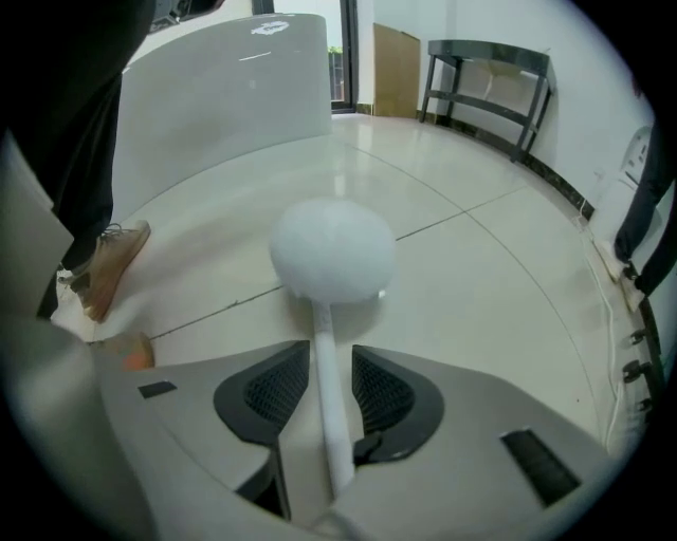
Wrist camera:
Query: Let me know whether the spot at column 461, row 155 is farther from the camera than 100 cm.
Result: No.
Query: Of the spot at column 202, row 302 and the spot at column 322, row 287, which has the smaller depth? Reply in plain English.
Result: The spot at column 322, row 287 sits closer.
Query: Where in the image can you see a ball? If something is missing from the image, reply "n/a".
Result: column 331, row 252
